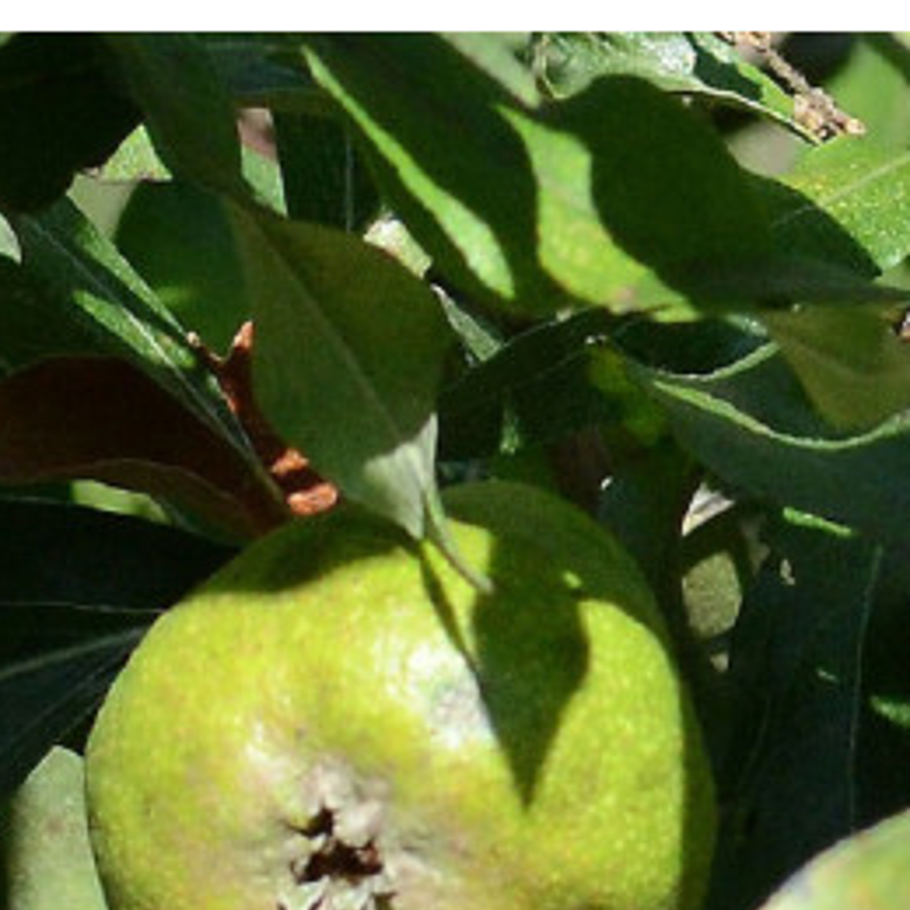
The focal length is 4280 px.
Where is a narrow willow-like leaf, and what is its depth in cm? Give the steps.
Pixel: (554, 183)
Edge pixels: (309, 57), (834, 281)
Apparent span = √((834 - 309)² + (281 - 57)²) = 571 px
Actual span ≈ 3.9 cm
Distance = focal length × actual span / apparent span = 4280 × 3.9 / 571 = 29.2 cm
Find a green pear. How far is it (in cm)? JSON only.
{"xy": [404, 806], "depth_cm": 29.7}
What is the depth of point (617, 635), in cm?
30.7
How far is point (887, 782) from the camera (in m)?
0.350
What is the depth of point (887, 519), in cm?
32.1
